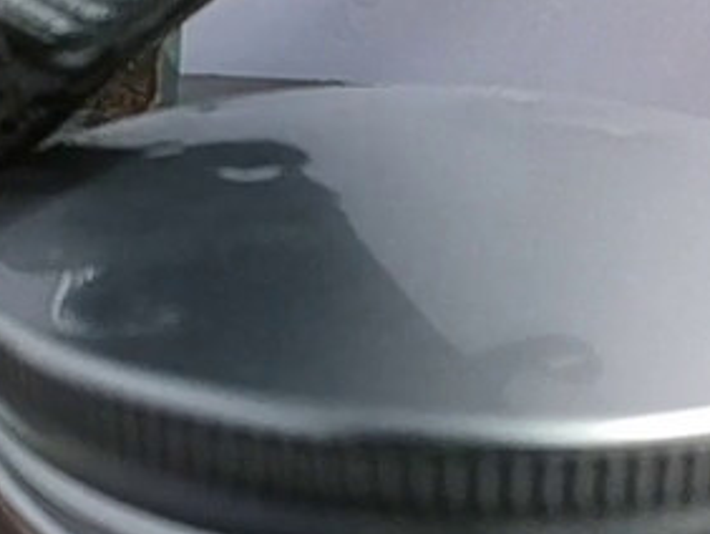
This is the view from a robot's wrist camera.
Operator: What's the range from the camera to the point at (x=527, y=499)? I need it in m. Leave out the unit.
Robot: 0.042
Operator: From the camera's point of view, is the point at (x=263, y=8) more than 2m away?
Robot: No.
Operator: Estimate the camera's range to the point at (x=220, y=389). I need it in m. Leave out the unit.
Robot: 0.045
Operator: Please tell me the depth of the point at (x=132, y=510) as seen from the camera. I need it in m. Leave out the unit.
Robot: 0.049
